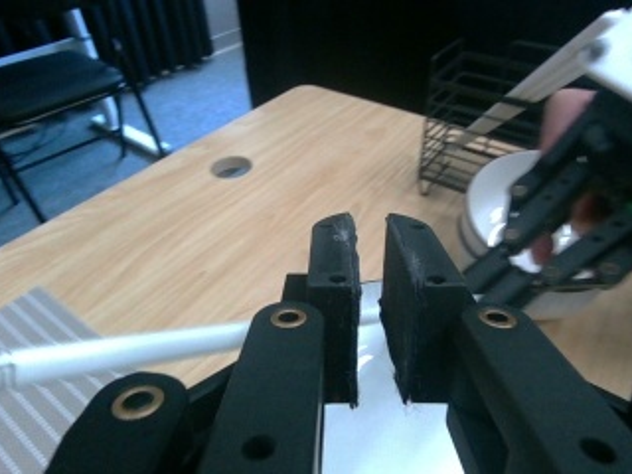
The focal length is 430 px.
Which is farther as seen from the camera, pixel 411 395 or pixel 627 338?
pixel 627 338

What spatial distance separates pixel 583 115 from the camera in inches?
7.67

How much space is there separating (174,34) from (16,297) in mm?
2221

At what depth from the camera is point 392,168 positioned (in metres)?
0.506

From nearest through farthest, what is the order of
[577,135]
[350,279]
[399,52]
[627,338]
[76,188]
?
[350,279], [577,135], [627,338], [399,52], [76,188]

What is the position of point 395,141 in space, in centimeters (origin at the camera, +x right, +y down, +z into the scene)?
(10.4, -12.4, 55.5)

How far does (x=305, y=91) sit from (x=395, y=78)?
0.903 m

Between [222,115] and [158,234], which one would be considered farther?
[222,115]

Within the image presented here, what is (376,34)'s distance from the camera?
1429mm

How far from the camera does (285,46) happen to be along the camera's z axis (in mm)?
1492

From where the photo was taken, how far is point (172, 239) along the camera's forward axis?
0.425 m

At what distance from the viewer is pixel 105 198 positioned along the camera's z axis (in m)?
0.481

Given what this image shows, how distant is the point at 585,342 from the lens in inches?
12.56

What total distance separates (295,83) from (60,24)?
1079 millimetres

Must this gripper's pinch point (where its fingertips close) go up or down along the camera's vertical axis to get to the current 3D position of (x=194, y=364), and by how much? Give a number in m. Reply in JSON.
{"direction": "down", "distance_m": 0.087}

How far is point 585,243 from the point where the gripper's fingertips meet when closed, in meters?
0.123

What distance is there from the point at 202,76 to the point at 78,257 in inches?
84.52

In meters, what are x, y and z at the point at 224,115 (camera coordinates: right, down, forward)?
(-0.417, -0.554, 1.968)

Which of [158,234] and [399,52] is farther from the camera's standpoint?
[399,52]

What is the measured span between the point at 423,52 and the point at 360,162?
101.6 cm

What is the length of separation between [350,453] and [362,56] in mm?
1477

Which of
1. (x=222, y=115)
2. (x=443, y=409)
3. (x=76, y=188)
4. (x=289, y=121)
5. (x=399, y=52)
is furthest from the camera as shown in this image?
(x=222, y=115)

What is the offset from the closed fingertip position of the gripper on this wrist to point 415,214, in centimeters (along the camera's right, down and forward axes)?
(9.1, -3.1, 33.0)

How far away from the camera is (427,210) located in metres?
0.447

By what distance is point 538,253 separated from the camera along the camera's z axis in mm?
213

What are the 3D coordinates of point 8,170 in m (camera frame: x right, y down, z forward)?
(-0.829, -0.179, 1.175)

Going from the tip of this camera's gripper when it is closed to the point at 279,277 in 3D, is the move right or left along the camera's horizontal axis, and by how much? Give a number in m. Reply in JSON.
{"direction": "left", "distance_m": 0.045}
